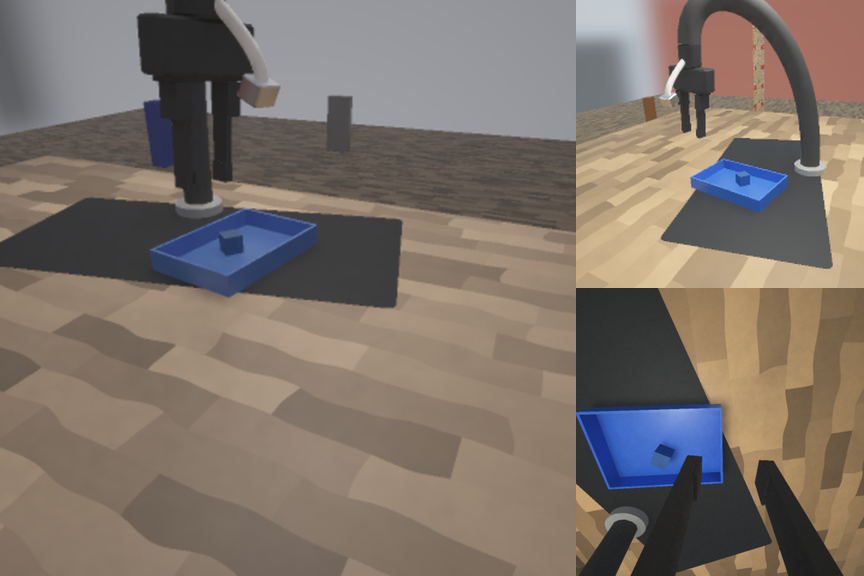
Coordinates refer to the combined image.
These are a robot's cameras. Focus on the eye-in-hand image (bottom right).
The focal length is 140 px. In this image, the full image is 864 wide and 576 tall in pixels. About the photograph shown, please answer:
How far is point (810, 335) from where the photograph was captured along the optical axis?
21.0cm

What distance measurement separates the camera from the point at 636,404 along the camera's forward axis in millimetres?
235

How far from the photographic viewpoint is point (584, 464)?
0.275m

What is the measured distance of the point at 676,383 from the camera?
226 millimetres

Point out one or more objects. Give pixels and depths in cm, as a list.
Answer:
- cube (662,456): 24.0 cm
- tray (643,432): 25.2 cm

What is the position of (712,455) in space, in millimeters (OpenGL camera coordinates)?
(-15, -49, -278)

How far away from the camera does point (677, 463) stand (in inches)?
11.07

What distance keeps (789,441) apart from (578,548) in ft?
1.997

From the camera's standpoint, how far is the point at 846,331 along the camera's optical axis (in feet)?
0.690

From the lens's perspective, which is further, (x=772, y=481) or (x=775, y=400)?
(x=775, y=400)

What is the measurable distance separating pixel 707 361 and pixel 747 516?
1.220 feet

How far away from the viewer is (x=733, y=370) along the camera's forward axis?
223mm

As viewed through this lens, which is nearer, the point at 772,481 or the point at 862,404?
the point at 772,481

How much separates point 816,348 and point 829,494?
1.113ft

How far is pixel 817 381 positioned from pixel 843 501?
1.083 ft

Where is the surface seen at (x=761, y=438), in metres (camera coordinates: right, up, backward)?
(0.083, -0.013, -0.273)

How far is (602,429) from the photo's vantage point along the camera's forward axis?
0.246 meters

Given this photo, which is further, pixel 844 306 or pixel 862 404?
pixel 862 404
